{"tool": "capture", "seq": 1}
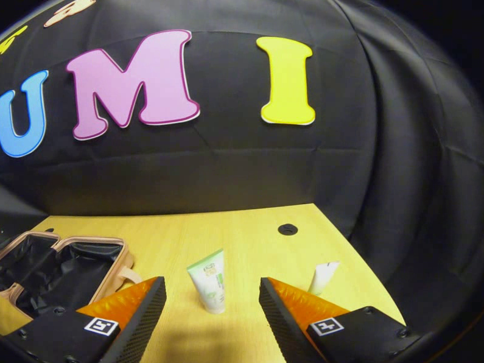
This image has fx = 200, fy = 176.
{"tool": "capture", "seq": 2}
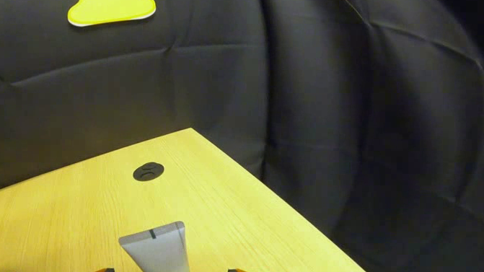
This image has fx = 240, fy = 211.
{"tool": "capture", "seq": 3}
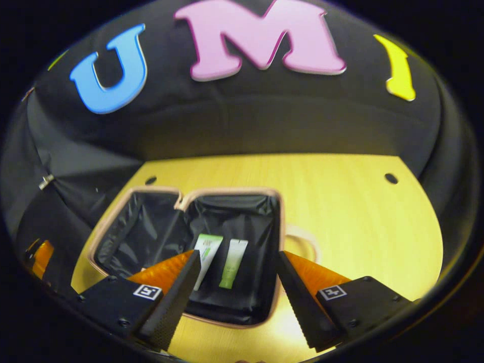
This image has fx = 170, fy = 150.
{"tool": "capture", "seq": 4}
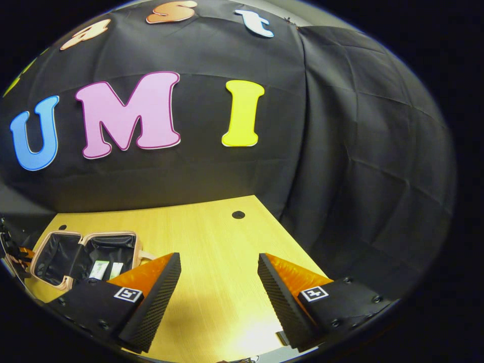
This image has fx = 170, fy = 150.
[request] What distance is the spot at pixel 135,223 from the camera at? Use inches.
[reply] 20.9 inches
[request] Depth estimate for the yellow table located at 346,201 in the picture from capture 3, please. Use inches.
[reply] 14.0 inches
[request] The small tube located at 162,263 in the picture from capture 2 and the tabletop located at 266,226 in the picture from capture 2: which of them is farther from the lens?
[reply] The tabletop
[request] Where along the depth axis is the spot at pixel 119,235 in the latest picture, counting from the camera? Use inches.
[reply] 15.1 inches
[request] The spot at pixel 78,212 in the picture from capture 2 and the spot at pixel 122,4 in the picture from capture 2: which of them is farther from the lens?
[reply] The spot at pixel 122,4 in the picture from capture 2
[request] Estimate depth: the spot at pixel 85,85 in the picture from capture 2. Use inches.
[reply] 13.5 inches
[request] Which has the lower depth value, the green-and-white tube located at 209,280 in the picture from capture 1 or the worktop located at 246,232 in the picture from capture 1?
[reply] The green-and-white tube
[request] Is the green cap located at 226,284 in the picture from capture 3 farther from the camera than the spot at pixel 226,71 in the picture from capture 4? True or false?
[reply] False
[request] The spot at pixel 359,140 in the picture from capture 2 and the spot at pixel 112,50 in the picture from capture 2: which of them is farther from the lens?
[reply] The spot at pixel 359,140 in the picture from capture 2
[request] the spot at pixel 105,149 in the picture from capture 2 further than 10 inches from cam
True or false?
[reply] True
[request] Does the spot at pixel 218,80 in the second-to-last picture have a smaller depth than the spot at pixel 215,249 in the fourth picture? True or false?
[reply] True
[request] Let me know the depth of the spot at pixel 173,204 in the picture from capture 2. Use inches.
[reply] 11.4 inches
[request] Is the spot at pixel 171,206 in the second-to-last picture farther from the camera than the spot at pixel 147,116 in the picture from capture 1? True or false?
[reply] False
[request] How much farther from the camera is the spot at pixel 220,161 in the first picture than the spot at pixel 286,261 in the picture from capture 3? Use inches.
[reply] 15.8 inches
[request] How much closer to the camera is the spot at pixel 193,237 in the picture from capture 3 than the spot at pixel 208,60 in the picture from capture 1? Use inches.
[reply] 2.7 inches
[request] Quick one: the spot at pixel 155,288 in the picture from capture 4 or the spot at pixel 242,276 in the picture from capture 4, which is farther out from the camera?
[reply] The spot at pixel 242,276 in the picture from capture 4
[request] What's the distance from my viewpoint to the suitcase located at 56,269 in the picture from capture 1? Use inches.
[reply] 9.8 inches
